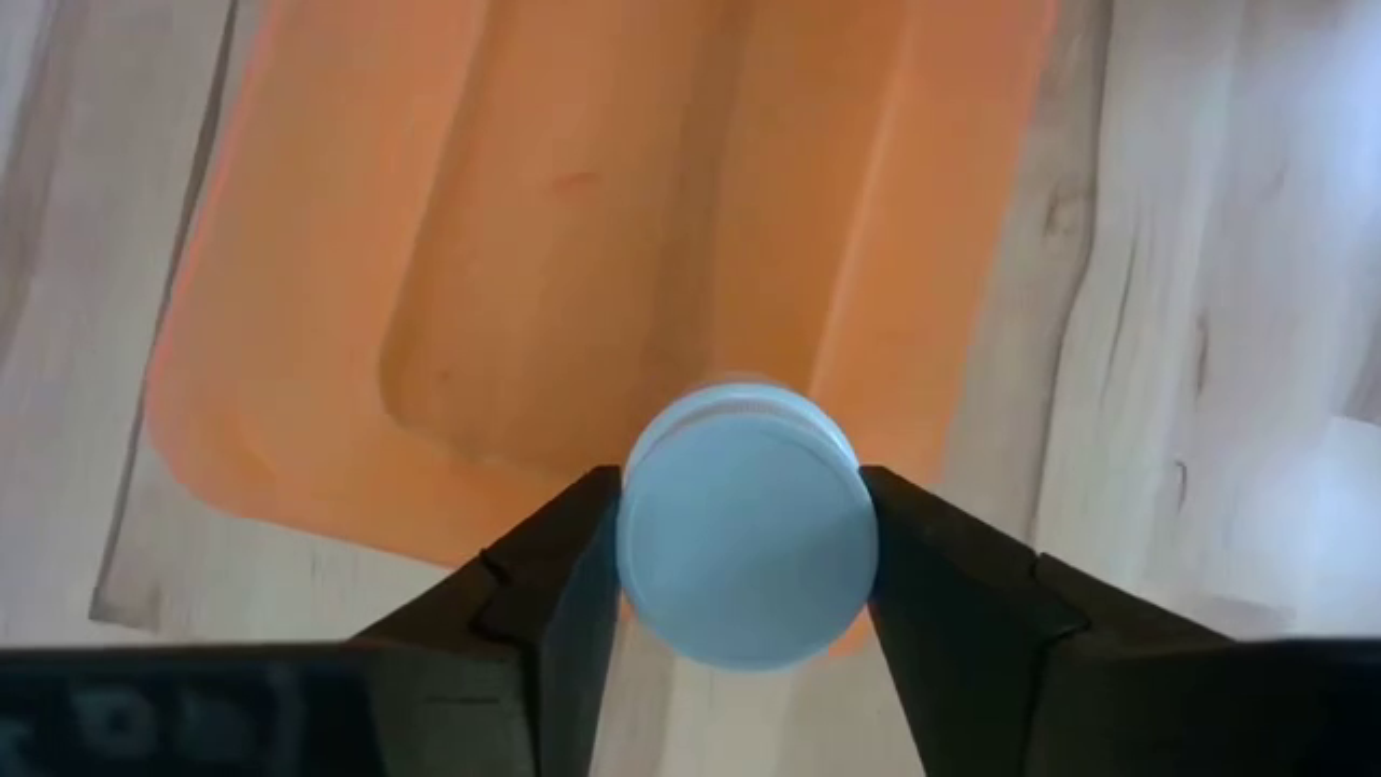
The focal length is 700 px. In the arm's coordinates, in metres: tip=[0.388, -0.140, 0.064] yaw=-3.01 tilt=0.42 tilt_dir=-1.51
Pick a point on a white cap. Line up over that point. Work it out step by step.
White cap: pixel (745, 508)
Where the gripper would land: (752, 506)
Offset right in the image ~ -0.003 m
Offset up in the image ~ 0.001 m
Image right, in the arm's axes = (cos(yaw), sin(yaw)) = (cos(-3.01), sin(-3.01)) = (-0.991, -0.131)
Image up, in the arm's axes = (-sin(yaw), cos(yaw)) = (0.131, -0.991)
Move = offset right * image right + offset up * image up = -0.003 * (-0.991, -0.131) + 0.001 * (0.131, -0.991) = (0.003, -0.001) m
Target = tip + move = (0.388, -0.140) + (0.003, -0.001) = (0.391, -0.141) m
Distance to move = sqrt(0.003**2 + (-0.001)**2) = 0.003 m
Lined up already (within 0.02 m)? 0.003 < 0.02, so yes
